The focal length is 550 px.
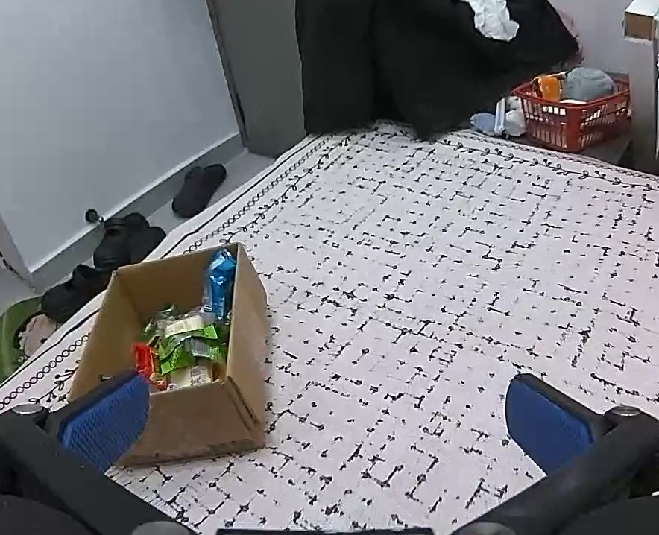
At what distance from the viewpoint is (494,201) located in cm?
68.5

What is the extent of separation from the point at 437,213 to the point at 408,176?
9.9cm

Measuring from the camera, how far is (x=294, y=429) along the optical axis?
48.4cm

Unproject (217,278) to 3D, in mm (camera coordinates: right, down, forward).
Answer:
(-112, 11, 548)

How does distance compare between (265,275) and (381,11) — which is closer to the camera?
(265,275)

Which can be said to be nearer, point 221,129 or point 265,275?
point 265,275

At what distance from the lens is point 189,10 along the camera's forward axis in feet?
5.356

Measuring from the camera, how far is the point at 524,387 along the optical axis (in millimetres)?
119

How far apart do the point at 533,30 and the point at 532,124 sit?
0.193 meters

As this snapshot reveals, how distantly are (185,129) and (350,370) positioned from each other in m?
1.461

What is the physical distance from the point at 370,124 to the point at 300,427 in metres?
0.571

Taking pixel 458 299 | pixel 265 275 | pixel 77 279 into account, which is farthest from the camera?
pixel 77 279

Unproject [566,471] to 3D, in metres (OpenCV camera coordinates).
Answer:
(0.034, 0.029, 0.071)

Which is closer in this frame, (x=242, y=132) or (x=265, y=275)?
(x=265, y=275)

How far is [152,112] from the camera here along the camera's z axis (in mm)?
1654

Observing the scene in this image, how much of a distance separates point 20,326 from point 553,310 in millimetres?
1397

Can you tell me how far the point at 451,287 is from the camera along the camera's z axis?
585 millimetres

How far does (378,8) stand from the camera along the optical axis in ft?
2.524

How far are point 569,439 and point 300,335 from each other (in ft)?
1.609

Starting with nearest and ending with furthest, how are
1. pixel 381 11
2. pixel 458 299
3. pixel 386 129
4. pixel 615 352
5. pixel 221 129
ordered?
pixel 615 352
pixel 458 299
pixel 381 11
pixel 386 129
pixel 221 129

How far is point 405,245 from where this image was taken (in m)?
0.656

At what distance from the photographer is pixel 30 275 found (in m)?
1.479

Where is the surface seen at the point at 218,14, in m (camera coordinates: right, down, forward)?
(-0.370, -0.840, 1.697)
